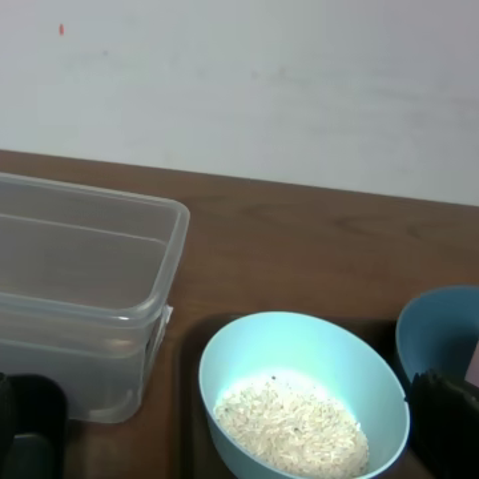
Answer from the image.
> how far is the hand from the blue plate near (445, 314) at the finger tips
31.8 centimeters
